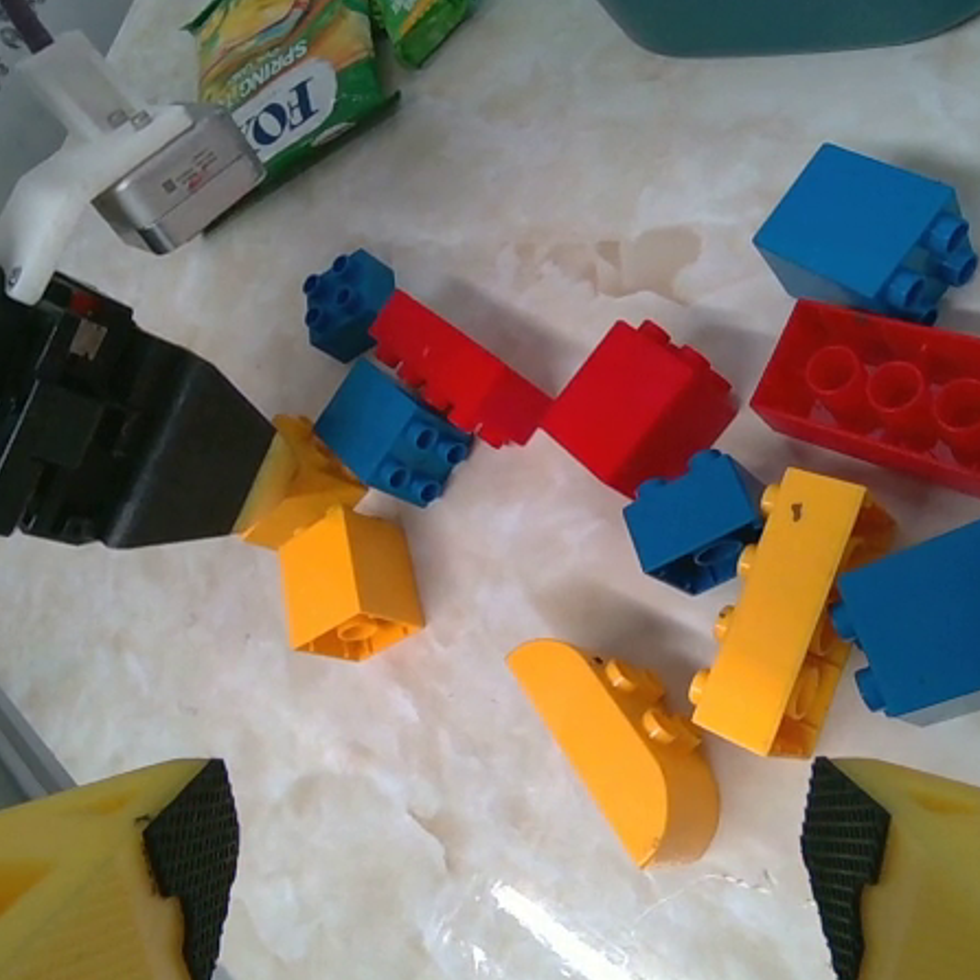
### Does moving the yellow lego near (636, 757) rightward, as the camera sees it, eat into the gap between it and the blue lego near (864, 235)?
yes

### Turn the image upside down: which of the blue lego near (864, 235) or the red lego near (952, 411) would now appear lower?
the blue lego

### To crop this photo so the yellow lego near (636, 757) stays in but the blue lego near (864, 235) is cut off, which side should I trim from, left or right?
right

